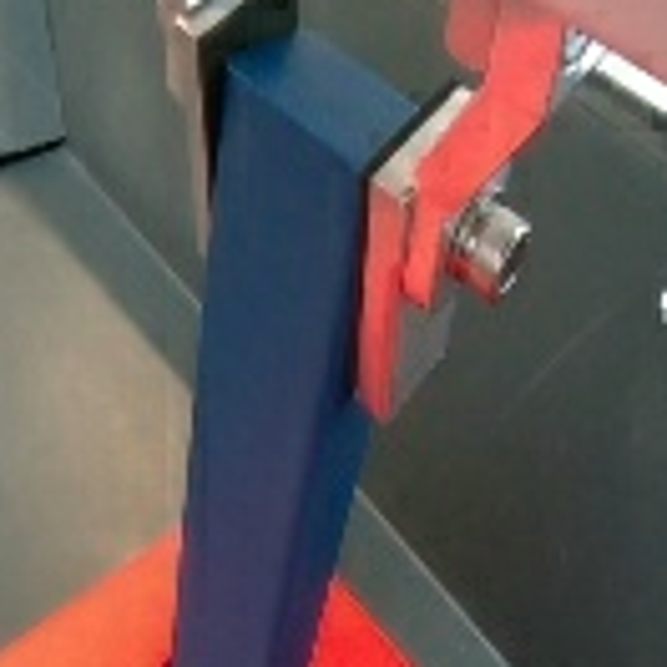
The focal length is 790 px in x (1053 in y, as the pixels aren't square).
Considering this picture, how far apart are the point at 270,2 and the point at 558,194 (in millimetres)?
173

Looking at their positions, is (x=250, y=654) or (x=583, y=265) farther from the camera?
(x=583, y=265)

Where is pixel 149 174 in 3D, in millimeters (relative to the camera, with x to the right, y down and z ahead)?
(-97, -62, 416)

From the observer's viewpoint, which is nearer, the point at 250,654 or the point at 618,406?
the point at 250,654

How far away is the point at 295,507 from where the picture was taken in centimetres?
15.3

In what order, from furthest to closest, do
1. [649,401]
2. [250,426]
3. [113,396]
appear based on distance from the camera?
[113,396] → [649,401] → [250,426]

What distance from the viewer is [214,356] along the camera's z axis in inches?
6.03

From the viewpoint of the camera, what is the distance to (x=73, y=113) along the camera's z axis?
456 millimetres

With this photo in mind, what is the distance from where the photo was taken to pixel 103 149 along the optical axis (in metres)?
0.440

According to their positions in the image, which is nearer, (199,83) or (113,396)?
(199,83)

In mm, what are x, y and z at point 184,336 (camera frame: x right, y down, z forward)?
(-73, 1, 383)

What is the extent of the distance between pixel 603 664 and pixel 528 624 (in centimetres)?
2.9

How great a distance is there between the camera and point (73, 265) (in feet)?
1.305

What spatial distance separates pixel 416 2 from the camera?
12.49 inches

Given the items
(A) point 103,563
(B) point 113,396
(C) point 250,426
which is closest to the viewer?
(C) point 250,426

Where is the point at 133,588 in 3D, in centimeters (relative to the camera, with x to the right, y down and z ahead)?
(-6.0, 5.7, 22.8)

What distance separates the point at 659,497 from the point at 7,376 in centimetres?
26.5

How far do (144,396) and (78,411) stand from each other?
0.030 m

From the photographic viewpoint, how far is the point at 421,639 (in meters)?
0.301

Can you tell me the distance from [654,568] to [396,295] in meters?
0.187

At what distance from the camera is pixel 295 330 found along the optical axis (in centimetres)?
13.7

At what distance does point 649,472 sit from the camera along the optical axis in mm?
270

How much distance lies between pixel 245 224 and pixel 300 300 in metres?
0.014
